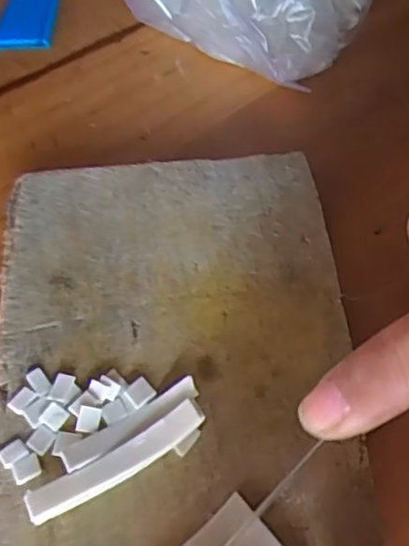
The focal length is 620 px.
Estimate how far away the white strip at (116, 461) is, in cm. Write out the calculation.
Edges: (28, 515), (201, 412)
True span ≈ 5.1 cm
Apparent span = √((201 - 28)² + (515 - 412)²) = 201 px
Distance from the camera = focal length · true span / apparent span = 620 · 5.1 / 201 = 15.7 cm
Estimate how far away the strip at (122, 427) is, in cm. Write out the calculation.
Edges: (63, 464), (195, 387)
True span ≈ 4.0 cm
Apparent span = √((195 - 63)² + (464 - 387)²) = 153 px
Distance from the camera = focal length · true span / apparent span = 620 · 4.0 / 153 = 16.2 cm
